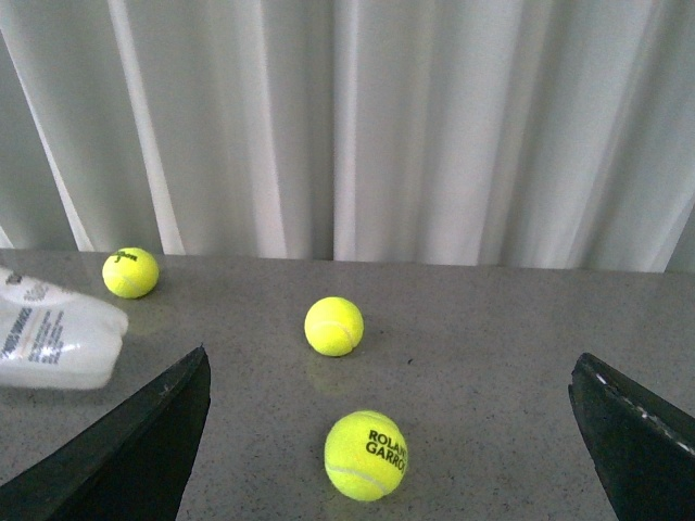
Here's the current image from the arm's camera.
**Question:** How far past the fingertips, in the pointing direction, is the ball at [365, 455]?
**Answer:** ~136 millimetres

